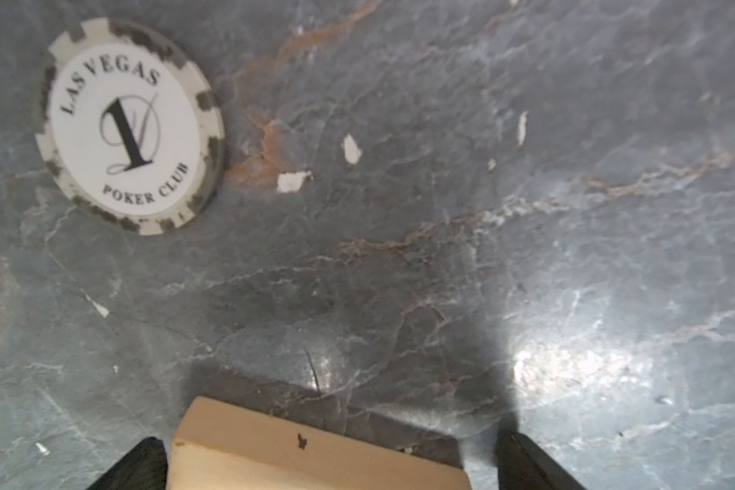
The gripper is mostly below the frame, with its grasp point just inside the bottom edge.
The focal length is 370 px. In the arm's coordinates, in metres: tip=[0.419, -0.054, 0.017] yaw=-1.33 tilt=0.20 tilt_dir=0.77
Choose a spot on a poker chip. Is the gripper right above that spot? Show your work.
Poker chip: pixel (127, 113)
Spot straight below the gripper: (330, 464)
Offset right in the picture ≈ -0.041 m
Offset up in the picture ≈ 0.080 m
Picture right, in the arm's axes = (cos(yaw), sin(yaw)) = (cos(-1.33), sin(-1.33)) = (0.238, -0.971)
Picture up, in the arm's axes = (-sin(yaw), cos(yaw)) = (0.971, 0.238)
Move = offset right * picture right + offset up * picture up = -0.041 * (0.238, -0.971) + 0.080 * (0.971, 0.238) = (0.068, 0.059) m
New position = tip + move = (0.419, -0.054) + (0.068, 0.059) = (0.487, 0.005) m
Length of the move = sqrt(0.068^2 + 0.059^2) = 0.090 m
Lined up (within 0.02 m)? 0.090 >= 0.02, so no
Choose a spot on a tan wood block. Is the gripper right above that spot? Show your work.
Tan wood block: pixel (277, 481)
Spot straight below the gripper: (330, 464)
Offset right in the picture ≈ -0.012 m
Offset up in the picture ≈ 0.002 m
Picture right, in the arm's axes = (cos(yaw), sin(yaw)) = (cos(-1.33), sin(-1.33)) = (0.238, -0.971)
Picture up, in the arm's axes = (-sin(yaw), cos(yaw)) = (0.971, 0.238)
Move = offset right * picture right + offset up * picture up = -0.012 * (0.238, -0.971) + 0.002 * (0.971, 0.238) = (-0.001, 0.012) m
New position = tip + move = (0.419, -0.054) + (-0.001, 0.012) = (0.418, -0.042) m
Length of the move = sqrt((-0.001)^2 + 0.012^2) = 0.012 m
Lined up (within 0.02 m)? 0.012 < 0.02, so yes
